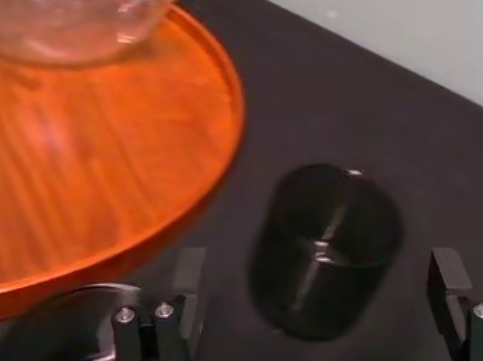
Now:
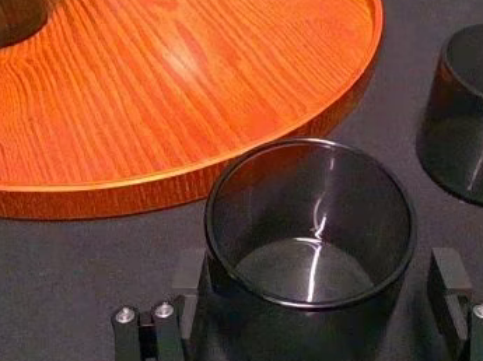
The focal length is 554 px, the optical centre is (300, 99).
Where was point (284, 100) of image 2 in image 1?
[130, 209]
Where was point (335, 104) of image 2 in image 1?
[176, 222]
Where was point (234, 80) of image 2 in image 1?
[83, 181]
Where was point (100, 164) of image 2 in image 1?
out of view
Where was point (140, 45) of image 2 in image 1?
out of view
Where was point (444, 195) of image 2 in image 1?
[266, 324]
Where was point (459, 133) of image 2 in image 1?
[283, 272]
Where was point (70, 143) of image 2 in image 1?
out of view
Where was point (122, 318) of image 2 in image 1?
on the gripper
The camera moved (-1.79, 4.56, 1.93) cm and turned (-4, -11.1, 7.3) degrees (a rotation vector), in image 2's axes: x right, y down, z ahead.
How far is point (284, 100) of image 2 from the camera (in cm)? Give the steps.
In image 1: (130, 209)
Lens distortion: small
With the camera's turn undone = (130, 209) rotated by (4, 11.1, -7.3) degrees = (255, 179)
Disparity in y = 179 - 100 = 79 px
Pixels from centre = 179 - 99 = 80 px
Depth = (focal length * move down - pixels from centre * move ahead) / disparity = (554 * 4.56 - 80 * 1.93) / 79 = (2526.24 - 154.4) / 79 = 2371.84 / 79 = 30.0 cm
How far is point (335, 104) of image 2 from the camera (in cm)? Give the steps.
In image 1: (176, 222)
Lens distortion: small
With the camera's turn undone = (176, 222) rotated by (4, 11.1, -7.3) degrees = (300, 187)
Disparity in y = 187 - 104 = 83 px
Pixels from centre = 187 - 99 = 88 px
Depth = (focal length * move down - pixels from centre * move ahead) / disparity = (554 * 4.56 - 88 * 1.93) / 83 = (2526.24 - 169.84) / 83 = 2356.4 / 83 = 28.4 cm
